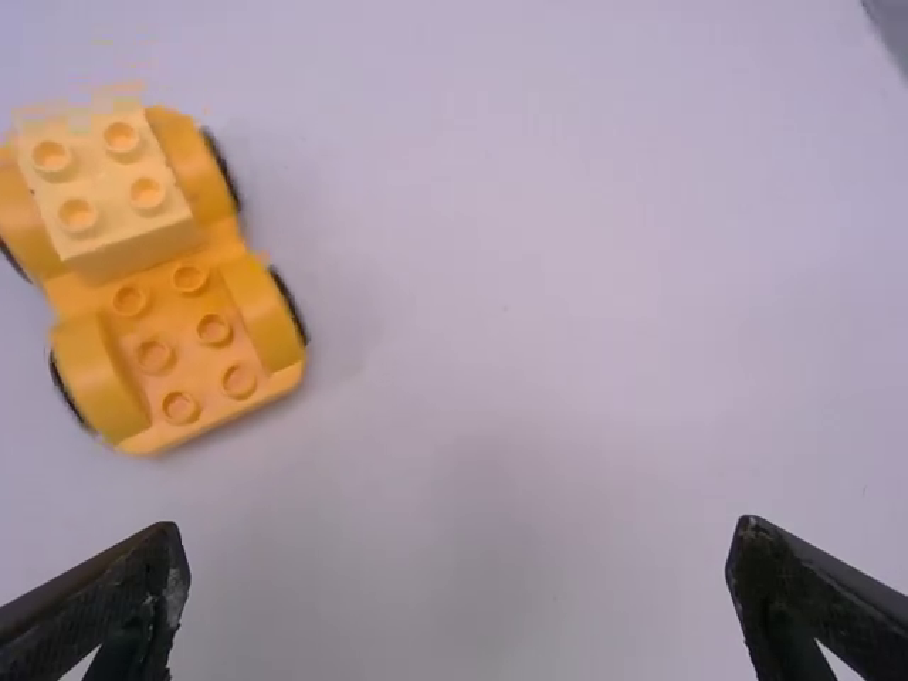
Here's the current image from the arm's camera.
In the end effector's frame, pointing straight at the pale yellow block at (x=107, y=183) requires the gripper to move up.
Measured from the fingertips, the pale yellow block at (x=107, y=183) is 0.123m away.
